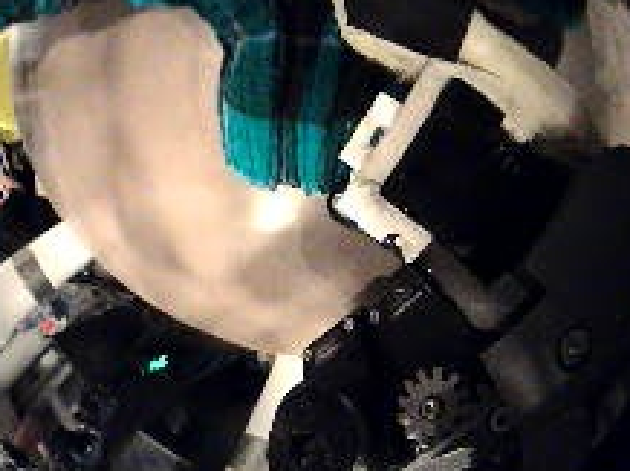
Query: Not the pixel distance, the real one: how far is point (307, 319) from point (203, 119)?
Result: Roughly 11.3 cm.
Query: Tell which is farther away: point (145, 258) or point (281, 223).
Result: Point (145, 258).
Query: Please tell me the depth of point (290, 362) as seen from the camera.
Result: Roughly 23.3 cm.
